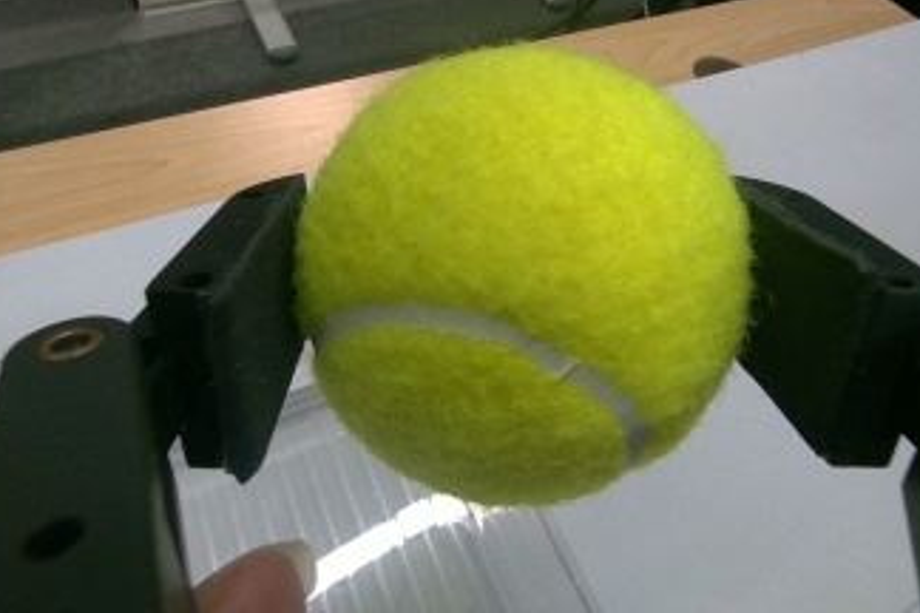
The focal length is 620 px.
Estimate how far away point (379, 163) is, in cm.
6.6
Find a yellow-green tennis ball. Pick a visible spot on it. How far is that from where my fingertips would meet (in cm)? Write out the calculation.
Where the fingertips would meet: pixel (501, 246), depth ~ 10.8 cm
Yellow-green tennis ball: pixel (526, 236), depth ~ 6.0 cm
Ahead = object depth - fingertip depth = 6.0 - 10.8 = -4.8 cm
Right of the fingertips ~ 0.0 cm
Down from the fingertips ~ 0.1 cm
Total distance = sqrt(ahead**2 + right**2 + down**2) = sqrt((-4.8)**2 + 0.0**2 + 0.1**2) = 4.8 cm
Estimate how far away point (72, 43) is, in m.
1.44
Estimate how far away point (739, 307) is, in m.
0.07
